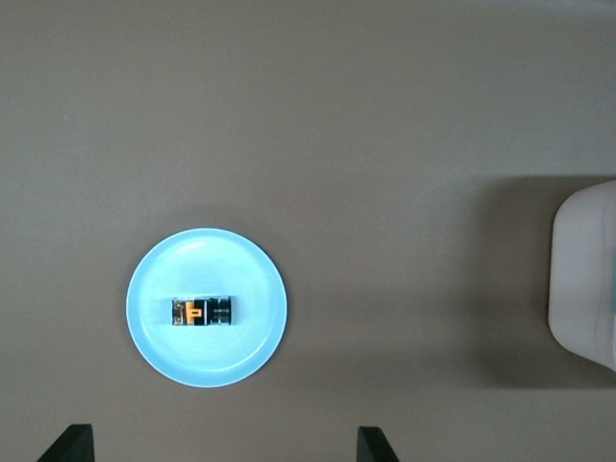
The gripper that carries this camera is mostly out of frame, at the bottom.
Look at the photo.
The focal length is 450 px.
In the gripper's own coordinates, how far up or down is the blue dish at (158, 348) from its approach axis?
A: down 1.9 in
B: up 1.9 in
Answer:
A
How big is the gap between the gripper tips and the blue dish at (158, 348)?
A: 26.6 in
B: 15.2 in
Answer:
B
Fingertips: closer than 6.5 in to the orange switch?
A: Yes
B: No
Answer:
B
